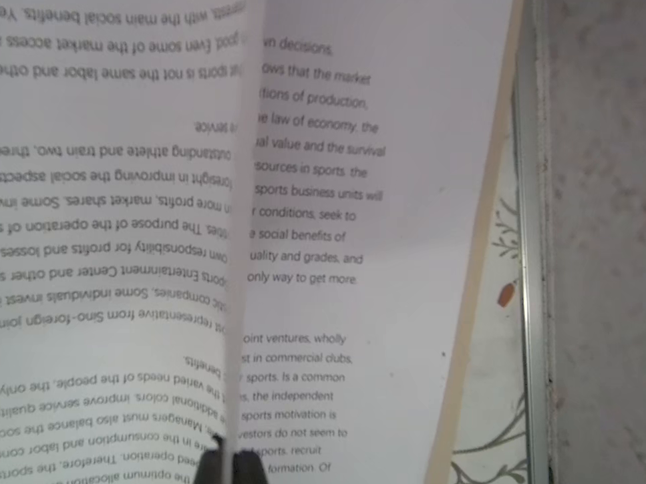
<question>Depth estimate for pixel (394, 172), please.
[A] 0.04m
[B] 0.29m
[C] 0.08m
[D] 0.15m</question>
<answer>D</answer>
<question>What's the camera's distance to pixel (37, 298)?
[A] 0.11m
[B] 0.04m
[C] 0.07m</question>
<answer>A</answer>
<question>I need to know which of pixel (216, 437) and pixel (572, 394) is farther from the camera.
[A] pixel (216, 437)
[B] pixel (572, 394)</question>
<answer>B</answer>
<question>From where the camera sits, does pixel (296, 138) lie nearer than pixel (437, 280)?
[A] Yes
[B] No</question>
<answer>A</answer>
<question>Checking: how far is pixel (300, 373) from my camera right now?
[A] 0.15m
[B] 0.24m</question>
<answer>A</answer>
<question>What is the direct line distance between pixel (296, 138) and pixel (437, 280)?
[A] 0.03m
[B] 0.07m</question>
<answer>B</answer>
